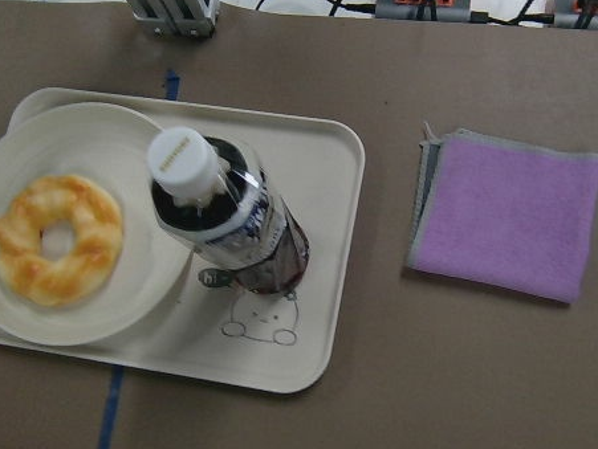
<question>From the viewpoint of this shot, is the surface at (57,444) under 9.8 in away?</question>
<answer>No</answer>
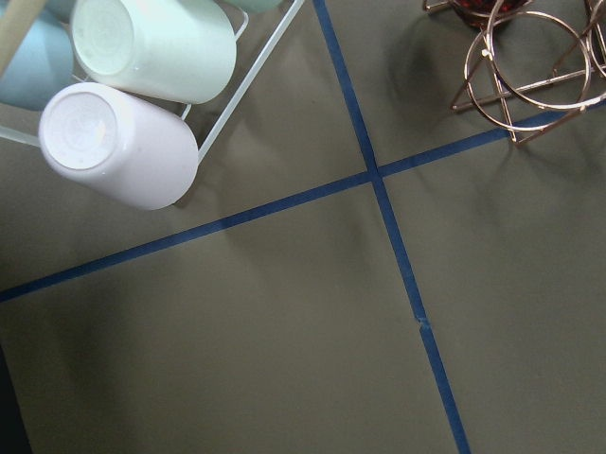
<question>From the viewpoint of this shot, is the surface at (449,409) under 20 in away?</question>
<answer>Yes</answer>
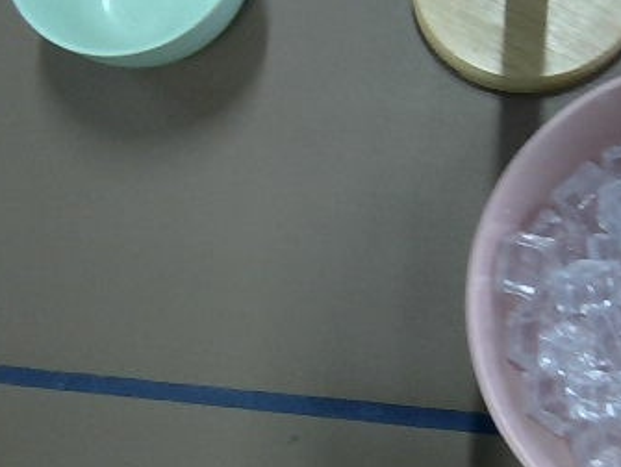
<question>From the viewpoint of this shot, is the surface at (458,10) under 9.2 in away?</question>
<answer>No</answer>
